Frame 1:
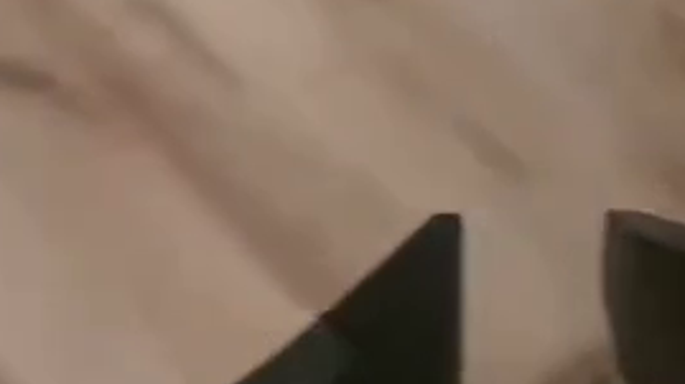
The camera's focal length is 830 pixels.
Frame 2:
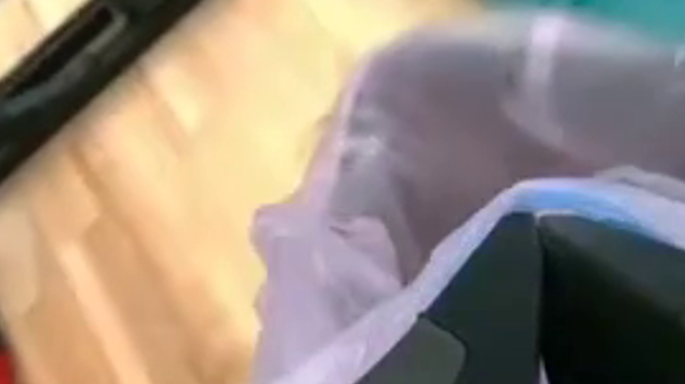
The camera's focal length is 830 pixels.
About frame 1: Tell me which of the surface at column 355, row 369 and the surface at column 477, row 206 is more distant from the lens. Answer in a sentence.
Between the surface at column 355, row 369 and the surface at column 477, row 206, the one lying at greater depth is the surface at column 477, row 206.
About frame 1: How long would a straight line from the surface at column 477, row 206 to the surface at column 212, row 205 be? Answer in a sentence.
A straight line from the surface at column 477, row 206 to the surface at column 212, row 205 would be 7.2 cm long.
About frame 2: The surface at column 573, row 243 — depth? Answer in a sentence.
The estimated depth of the surface at column 573, row 243 from the camera is 8.8 cm.
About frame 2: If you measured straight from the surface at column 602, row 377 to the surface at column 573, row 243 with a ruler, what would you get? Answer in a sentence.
Measured in 3D, the distance from the surface at column 602, row 377 to the surface at column 573, row 243 is 2.6 cm.
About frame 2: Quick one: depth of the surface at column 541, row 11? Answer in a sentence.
Seen from the camera, the surface at column 541, row 11 lies at a depth of 51.6 cm.
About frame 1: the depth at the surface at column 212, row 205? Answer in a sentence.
The range from the camera to the surface at column 212, row 205 is 23.2 cm.
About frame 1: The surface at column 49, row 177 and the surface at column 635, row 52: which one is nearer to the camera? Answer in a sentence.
Between the surface at column 49, row 177 and the surface at column 635, row 52, the one closer to the camera is the surface at column 635, row 52.
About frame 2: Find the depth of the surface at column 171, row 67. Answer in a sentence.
Relative to the camera, the surface at column 171, row 67 sits at a depth of 67.3 cm.
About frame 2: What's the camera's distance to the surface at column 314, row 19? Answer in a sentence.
From the lens, the surface at column 314, row 19 is about 62.6 cm away.
